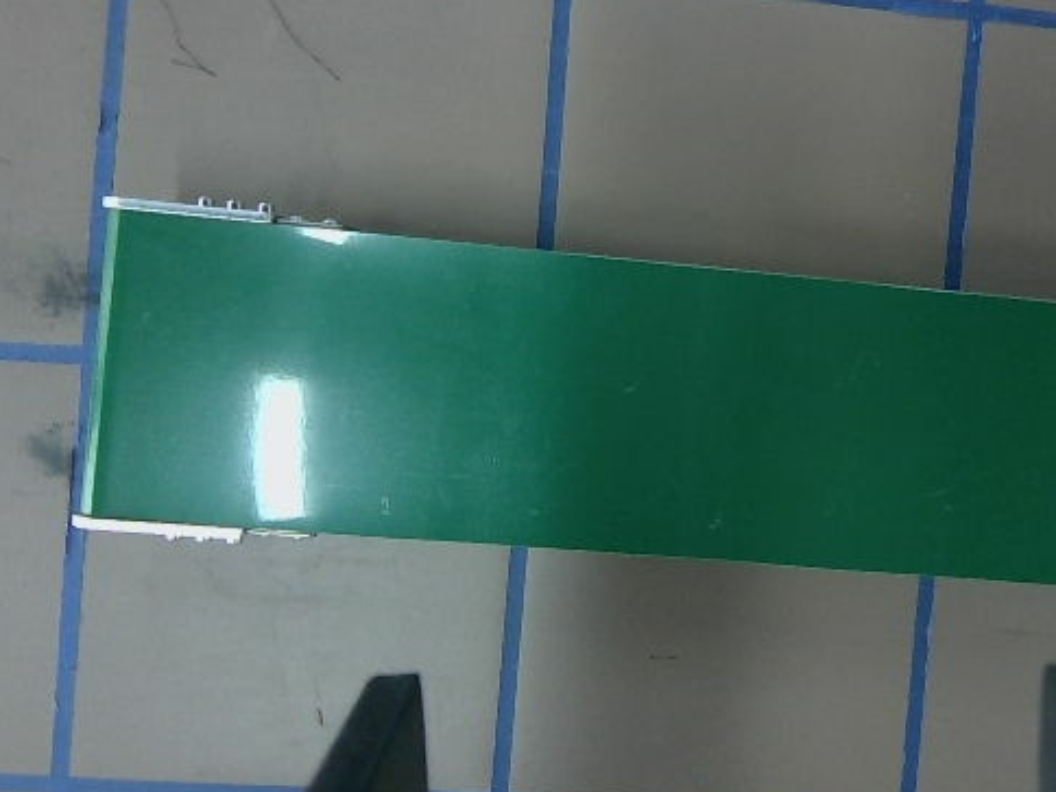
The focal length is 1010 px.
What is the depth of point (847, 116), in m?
0.593
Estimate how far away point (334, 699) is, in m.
0.566
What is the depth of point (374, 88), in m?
0.567
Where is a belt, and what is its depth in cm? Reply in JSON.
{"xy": [705, 439], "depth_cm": 51.1}
